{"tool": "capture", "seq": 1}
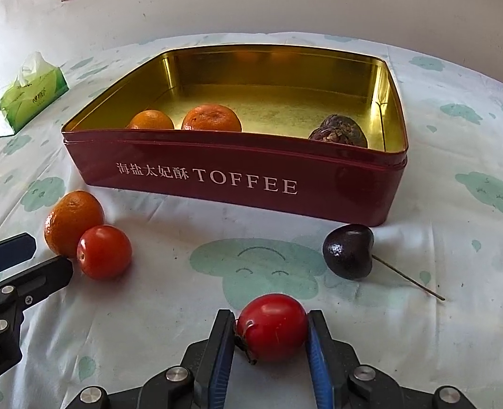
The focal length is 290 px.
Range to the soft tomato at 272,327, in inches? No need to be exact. 4 inches.
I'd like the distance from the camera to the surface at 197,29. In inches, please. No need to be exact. 25 inches.
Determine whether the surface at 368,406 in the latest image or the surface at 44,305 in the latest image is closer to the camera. The surface at 368,406 in the latest image.
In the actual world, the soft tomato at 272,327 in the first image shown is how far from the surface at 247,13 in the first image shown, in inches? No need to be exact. 27 inches.
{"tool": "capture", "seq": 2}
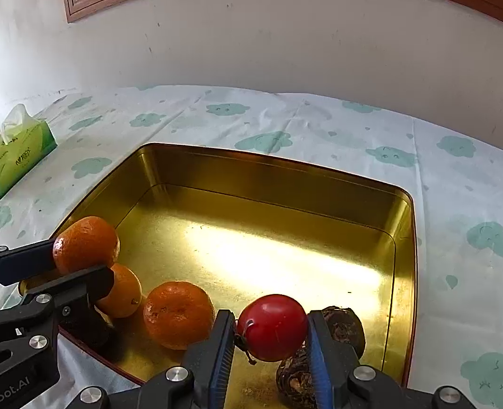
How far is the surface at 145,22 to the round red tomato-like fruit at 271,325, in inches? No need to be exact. 30 inches.
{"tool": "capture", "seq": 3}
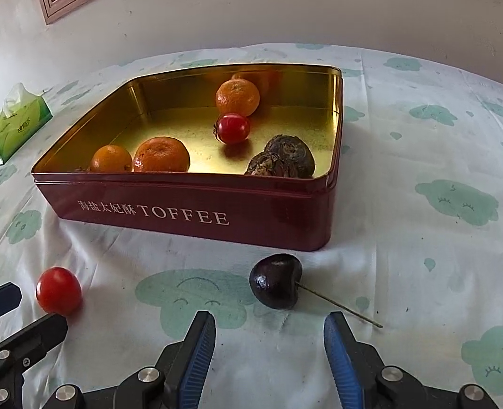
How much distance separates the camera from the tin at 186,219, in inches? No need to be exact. 7 inches.
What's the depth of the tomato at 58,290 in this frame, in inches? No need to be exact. 5 inches.
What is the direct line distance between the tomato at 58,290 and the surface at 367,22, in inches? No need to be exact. 26 inches.
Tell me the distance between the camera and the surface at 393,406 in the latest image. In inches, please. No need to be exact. 2 inches.
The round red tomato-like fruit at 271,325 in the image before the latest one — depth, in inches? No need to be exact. 4 inches.
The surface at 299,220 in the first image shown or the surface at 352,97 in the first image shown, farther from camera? The surface at 352,97 in the first image shown.
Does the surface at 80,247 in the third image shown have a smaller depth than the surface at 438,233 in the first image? No.
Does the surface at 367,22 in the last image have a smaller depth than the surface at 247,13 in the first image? Yes.
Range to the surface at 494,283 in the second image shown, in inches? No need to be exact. 7 inches.
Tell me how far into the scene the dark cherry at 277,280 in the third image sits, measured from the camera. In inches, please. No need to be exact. 5 inches.
